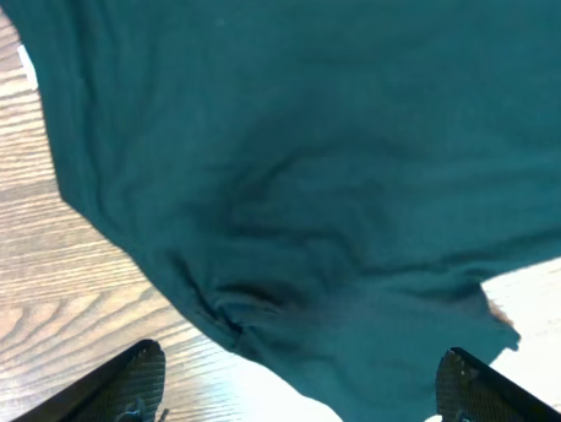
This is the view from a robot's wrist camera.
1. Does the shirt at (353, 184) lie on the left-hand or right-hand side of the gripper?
right
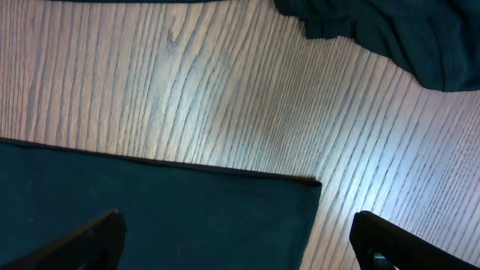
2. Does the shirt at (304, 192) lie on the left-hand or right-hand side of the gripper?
right
